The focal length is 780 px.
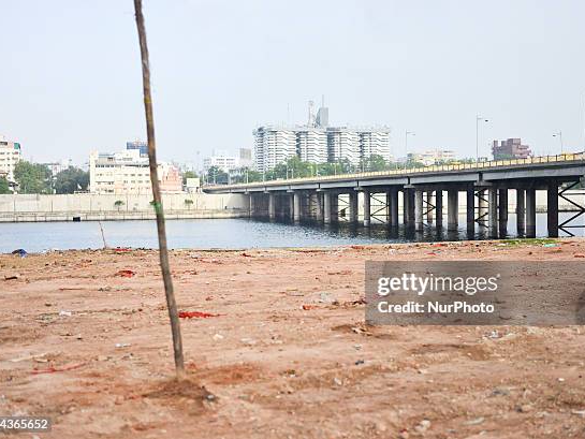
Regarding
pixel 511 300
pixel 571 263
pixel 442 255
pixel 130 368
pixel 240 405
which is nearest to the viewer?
pixel 240 405

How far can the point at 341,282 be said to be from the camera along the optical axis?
1958cm

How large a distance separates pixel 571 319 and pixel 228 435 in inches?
318

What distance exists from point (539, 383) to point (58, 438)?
559 centimetres

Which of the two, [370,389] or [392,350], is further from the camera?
[392,350]

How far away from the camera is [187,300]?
56.9 ft

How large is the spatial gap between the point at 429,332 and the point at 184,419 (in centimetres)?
558

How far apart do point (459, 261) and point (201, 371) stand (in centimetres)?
1464

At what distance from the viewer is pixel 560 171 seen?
2199 inches

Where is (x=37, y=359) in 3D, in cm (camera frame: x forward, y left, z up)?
(1146, 374, -204)

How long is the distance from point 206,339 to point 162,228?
3193 millimetres

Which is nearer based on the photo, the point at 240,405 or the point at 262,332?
the point at 240,405

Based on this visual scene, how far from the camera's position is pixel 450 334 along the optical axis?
12513mm

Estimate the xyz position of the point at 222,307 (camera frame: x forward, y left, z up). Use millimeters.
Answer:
(16137, 1442, -1821)

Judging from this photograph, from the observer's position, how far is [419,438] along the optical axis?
25.2ft

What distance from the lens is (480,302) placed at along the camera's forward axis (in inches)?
619

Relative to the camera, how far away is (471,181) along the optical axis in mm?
72721

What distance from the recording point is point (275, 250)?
3305 centimetres

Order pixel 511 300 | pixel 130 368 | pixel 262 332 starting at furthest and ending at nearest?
pixel 511 300 > pixel 262 332 > pixel 130 368

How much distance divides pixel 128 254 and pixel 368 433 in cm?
2507

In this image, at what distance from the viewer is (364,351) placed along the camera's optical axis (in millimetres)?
11265

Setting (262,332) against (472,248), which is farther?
(472,248)

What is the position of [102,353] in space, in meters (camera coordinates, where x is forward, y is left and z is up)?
(11.71, 2.84, -2.01)
